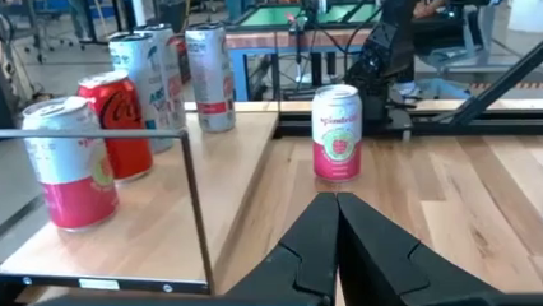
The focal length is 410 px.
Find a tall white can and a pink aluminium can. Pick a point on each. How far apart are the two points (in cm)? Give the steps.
Tall white can: at (162, 33), depth ≈ 56.7 cm
Pink aluminium can: at (338, 103), depth ≈ 51.8 cm
Gap in the image plane ≈ 25.8 cm
Depth gap = 56.7 - 51.8 = 4.9 cm
Distance = √(gap in the image plane² + depth gap²) = √(25.8² + 4.9²) = 26.3 cm
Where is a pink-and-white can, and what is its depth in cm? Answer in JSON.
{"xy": [69, 160], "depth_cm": 38.3}
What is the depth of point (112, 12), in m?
4.476
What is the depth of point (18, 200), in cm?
228.3
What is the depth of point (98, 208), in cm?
41.4
